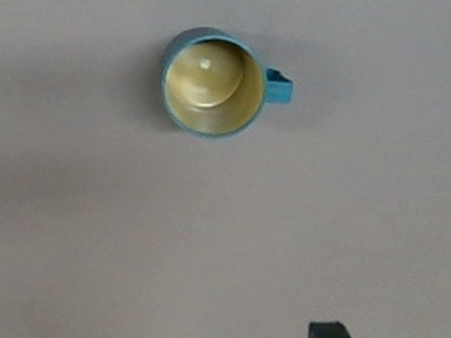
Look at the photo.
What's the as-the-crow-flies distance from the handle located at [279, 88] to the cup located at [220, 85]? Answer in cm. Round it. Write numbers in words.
Eight centimetres.
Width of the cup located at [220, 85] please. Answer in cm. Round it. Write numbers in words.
Nine centimetres.
